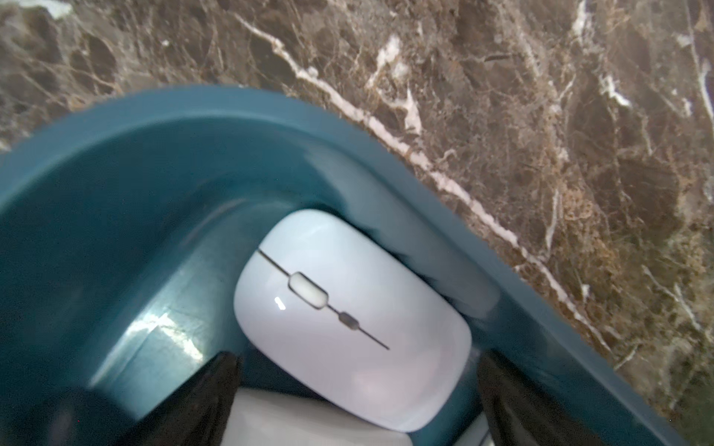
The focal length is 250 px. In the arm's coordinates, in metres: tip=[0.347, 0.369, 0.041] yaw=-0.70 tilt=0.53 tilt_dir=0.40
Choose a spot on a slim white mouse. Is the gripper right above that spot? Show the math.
Slim white mouse: at (338, 313)
Going straight down, the gripper lands at: (355, 365)
Gap right in the picture ≈ -0.008 m
Gap up in the picture ≈ 0.020 m
Picture right, in the arm's axes = (cos(yaw), sin(yaw)) = (cos(-0.70), sin(-0.70)) = (0.765, -0.644)
Picture up, in the arm's axes = (-sin(yaw), cos(yaw)) = (0.644, 0.765)
Move = gap right × picture right + gap up × picture up = -0.008 × (0.765, -0.644) + 0.020 × (0.644, 0.765) = (0.007, 0.020) m
Target = tip + move = (0.347, 0.369) + (0.007, 0.020) = (0.354, 0.389) m
Length of the move = √(0.007² + 0.020²) = 0.021 m
Lined up (within 0.02 m)? 0.021 ≥ 0.02, so no
